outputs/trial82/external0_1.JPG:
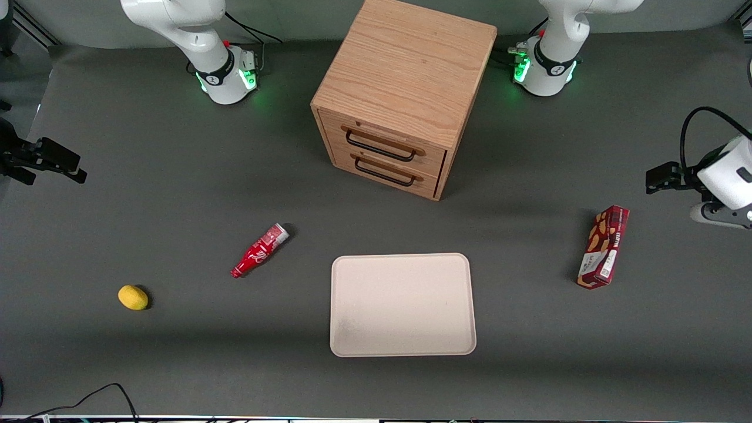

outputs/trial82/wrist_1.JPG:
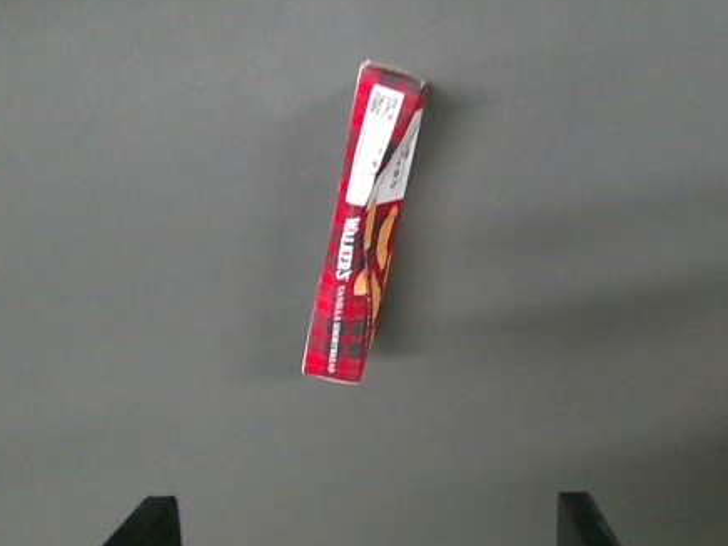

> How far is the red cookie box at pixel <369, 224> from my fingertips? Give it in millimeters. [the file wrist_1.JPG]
305
